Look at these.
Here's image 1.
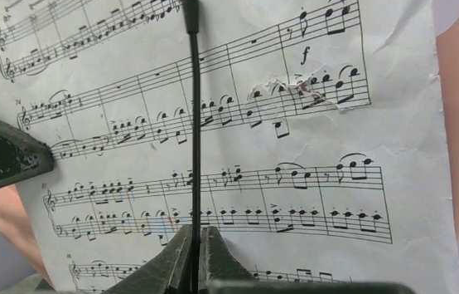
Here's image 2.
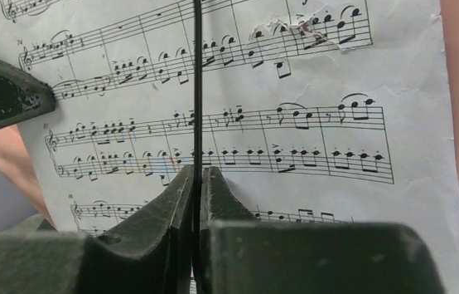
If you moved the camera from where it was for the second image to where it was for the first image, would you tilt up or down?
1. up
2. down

1. up

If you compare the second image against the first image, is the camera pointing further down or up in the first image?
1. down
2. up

2. up

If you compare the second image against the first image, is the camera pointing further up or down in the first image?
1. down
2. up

2. up

